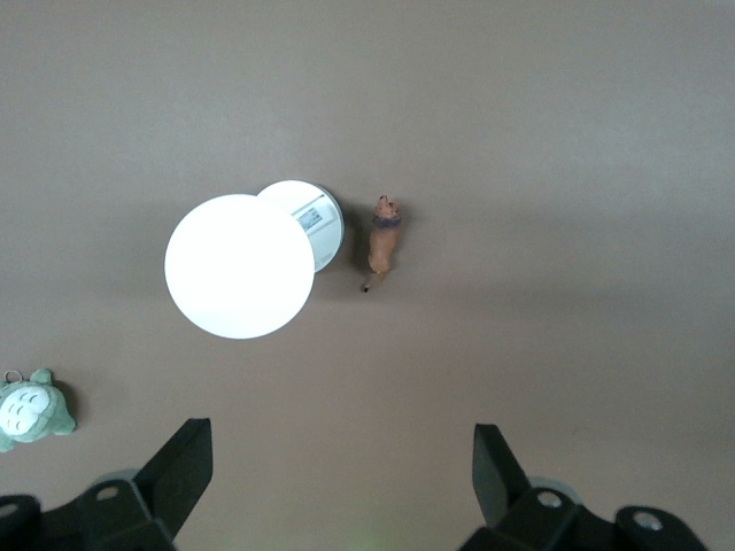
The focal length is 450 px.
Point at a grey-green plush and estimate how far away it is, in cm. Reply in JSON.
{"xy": [31, 410], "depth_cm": 58.1}
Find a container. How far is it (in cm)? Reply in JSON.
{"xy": [322, 218], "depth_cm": 54.3}
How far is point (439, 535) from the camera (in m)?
0.677
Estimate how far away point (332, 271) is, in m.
0.587
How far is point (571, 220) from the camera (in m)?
0.566
